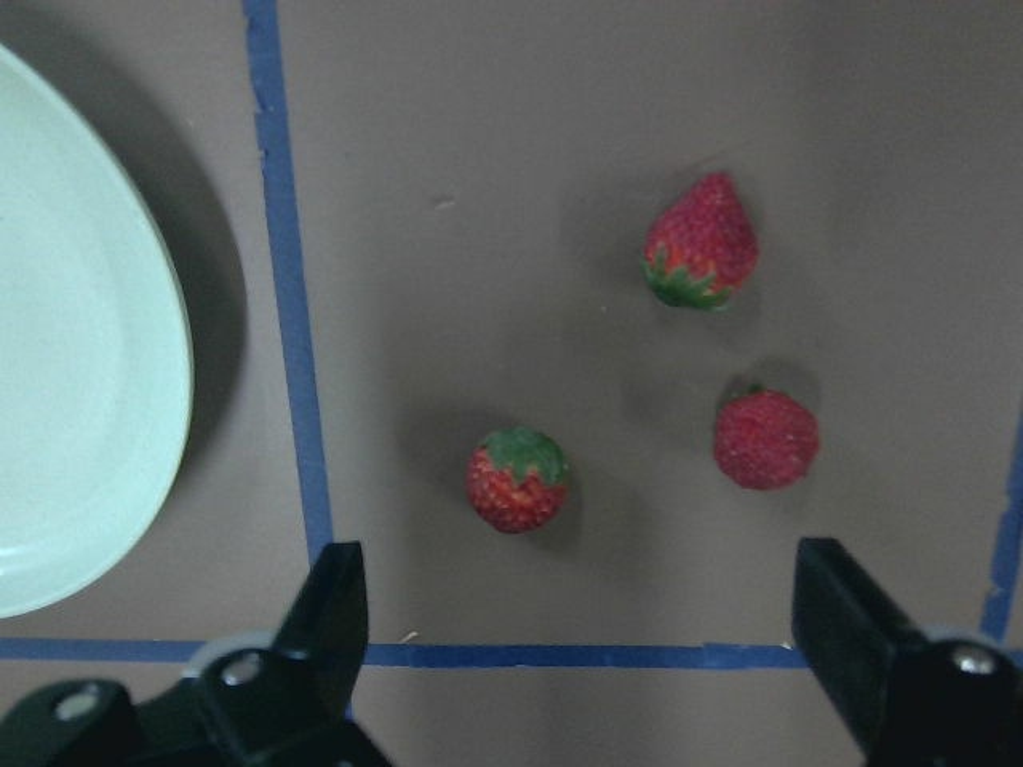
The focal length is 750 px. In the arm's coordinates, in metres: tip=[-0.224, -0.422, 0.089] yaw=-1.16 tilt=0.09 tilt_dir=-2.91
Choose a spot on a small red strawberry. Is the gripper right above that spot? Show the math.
Small red strawberry: pixel (700, 248)
Going straight down, the gripper lands at: (569, 418)
Offset right in the picture ≈ 0.035 m
Offset up in the picture ≈ 0.058 m
Picture right, in the arm's axes = (cos(yaw), sin(yaw)) = (cos(-1.16), sin(-1.16)) = (0.399, -0.917)
Picture up, in the arm's axes = (-sin(yaw), cos(yaw)) = (0.917, 0.399)
Move = offset right × picture right + offset up × picture up = 0.035 × (0.399, -0.917) + 0.058 × (0.917, 0.399) = (0.067, -0.009) m
Target = tip + move = (-0.224, -0.422) + (0.067, -0.009) = (-0.157, -0.431) m
Distance to move = √(0.067² + (-0.009)²) = 0.068 m
Lined up (within 0.02 m)? 0.068 ≥ 0.02, so no
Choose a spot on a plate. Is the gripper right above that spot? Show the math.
Plate: pixel (93, 320)
Going straight down, the gripper lands at: (569, 418)
Offset right in the picture ≈ -0.148 m
Offset up in the picture ≈ 0.036 m
Picture right, in the arm's axes = (cos(yaw), sin(yaw)) = (cos(-1.16), sin(-1.16)) = (0.399, -0.917)
Picture up, in the arm's axes = (-sin(yaw), cos(yaw)) = (0.917, 0.399)
Move = offset right × picture right + offset up × picture up = -0.148 × (0.399, -0.917) + 0.036 × (0.917, 0.399) = (-0.026, 0.150) m
Target = tip + move = (-0.224, -0.422) + (-0.026, 0.150) = (-0.250, -0.272) m
Distance to move = √((-0.026)² + 0.150²) = 0.152 m
Lined up (within 0.02 m)? 0.152 ≥ 0.02, so no
